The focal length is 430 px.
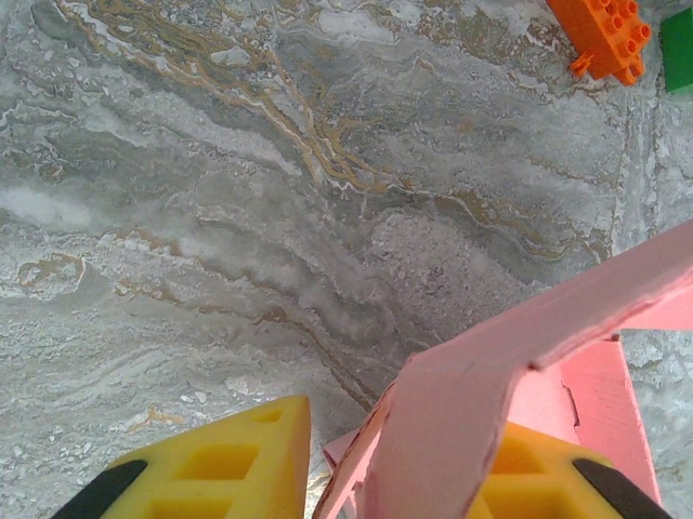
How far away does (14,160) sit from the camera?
156 millimetres

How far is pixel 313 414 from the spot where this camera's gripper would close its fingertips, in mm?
112

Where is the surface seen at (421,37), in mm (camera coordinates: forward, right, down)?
(218, 36, -115)

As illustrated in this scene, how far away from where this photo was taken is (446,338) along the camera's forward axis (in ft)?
0.732

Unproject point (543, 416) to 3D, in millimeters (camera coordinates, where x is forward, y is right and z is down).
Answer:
(241, 109, 90)

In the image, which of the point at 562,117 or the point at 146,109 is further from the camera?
the point at 562,117

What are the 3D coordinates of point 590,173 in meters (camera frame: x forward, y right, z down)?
(0.261, 0.148, -0.054)

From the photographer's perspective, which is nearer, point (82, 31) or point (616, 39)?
point (82, 31)

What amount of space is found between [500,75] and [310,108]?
0.378 ft

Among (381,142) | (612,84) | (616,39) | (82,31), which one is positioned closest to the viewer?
(82,31)

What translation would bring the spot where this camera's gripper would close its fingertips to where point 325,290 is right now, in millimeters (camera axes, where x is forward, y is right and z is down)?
(107, -14, -21)

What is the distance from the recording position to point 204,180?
0.591ft

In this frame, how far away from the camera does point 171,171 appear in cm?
17.5

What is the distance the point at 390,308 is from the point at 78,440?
0.142m

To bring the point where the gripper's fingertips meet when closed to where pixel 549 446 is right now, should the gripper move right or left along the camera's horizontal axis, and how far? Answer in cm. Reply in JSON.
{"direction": "right", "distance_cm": 3.0}

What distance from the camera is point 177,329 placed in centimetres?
17.6

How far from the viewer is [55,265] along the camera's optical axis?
0.527 ft

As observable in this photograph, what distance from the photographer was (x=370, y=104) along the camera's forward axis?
0.683ft

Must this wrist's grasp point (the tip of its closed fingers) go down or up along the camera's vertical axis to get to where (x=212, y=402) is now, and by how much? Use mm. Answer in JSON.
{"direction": "down", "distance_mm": 26}

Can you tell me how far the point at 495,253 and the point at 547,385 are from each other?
0.083 m

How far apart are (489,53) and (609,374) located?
0.183 m

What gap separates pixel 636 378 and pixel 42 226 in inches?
13.29

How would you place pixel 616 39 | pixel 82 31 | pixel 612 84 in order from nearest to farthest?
pixel 82 31 < pixel 616 39 < pixel 612 84

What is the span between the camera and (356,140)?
20.5 cm

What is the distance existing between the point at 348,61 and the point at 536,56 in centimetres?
12.0

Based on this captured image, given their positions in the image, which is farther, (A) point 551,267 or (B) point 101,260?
(A) point 551,267

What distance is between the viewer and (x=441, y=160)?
222 mm
